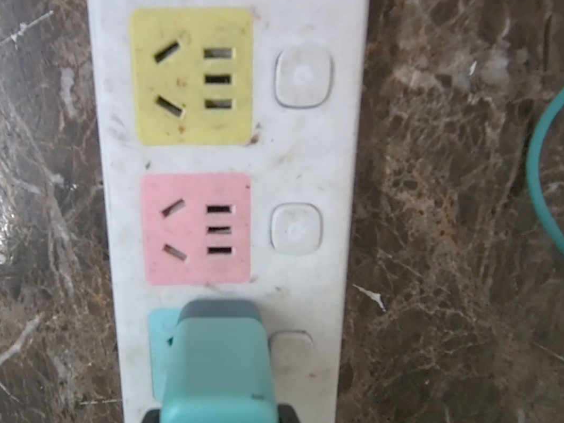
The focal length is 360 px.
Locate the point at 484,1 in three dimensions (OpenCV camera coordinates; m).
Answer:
(0.069, -0.069, 0.142)

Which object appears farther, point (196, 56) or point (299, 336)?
point (299, 336)

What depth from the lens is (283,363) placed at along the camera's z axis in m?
0.123

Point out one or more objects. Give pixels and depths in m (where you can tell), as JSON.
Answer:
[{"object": "pink socket", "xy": [195, 230], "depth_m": 0.108}, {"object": "teal cable", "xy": [532, 167]}, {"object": "white power strip", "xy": [311, 156], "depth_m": 0.110}, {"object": "teal plug", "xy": [218, 366], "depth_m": 0.083}]

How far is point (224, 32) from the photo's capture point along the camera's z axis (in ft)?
0.322

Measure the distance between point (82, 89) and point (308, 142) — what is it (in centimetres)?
8.3

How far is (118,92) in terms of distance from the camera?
96mm

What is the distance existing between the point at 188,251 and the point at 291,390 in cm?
5.9

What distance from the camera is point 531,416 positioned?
188 millimetres

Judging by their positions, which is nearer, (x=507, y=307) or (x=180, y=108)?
(x=180, y=108)

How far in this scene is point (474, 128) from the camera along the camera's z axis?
0.497 feet

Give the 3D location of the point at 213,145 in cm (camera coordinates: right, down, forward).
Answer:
(-2.1, -1.8, 10.4)

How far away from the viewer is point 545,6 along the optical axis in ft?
0.480

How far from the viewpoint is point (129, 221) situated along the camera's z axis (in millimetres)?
104

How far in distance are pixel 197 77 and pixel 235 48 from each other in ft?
0.042

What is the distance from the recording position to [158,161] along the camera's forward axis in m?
0.102

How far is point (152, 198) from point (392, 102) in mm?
95

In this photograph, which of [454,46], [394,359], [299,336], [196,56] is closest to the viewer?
[196,56]
